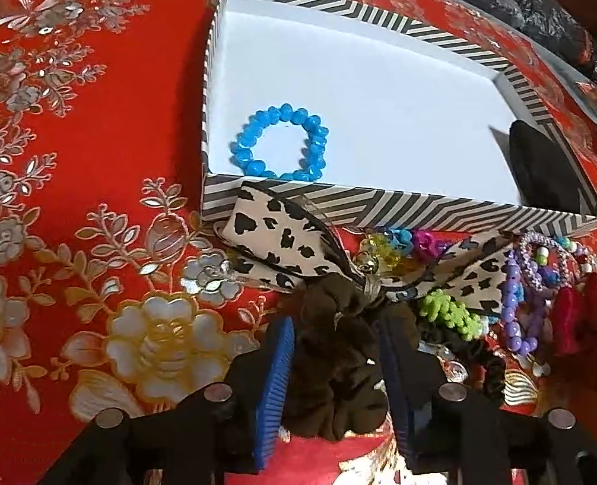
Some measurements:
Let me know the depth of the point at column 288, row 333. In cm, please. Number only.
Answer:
11.2
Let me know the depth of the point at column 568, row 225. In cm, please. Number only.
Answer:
22.9
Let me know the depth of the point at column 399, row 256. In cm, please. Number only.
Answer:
18.3
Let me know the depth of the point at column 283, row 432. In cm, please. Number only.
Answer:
13.8
